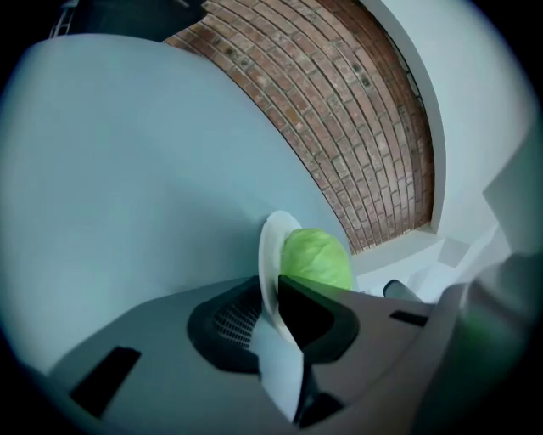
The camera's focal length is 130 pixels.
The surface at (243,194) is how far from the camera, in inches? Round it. 6 inches
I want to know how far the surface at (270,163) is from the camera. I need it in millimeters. 265 millimeters
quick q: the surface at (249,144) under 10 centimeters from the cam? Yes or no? No
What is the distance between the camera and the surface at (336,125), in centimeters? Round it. 43 centimeters
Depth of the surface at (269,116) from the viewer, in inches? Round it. 18 inches
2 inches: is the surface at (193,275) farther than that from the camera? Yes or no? Yes
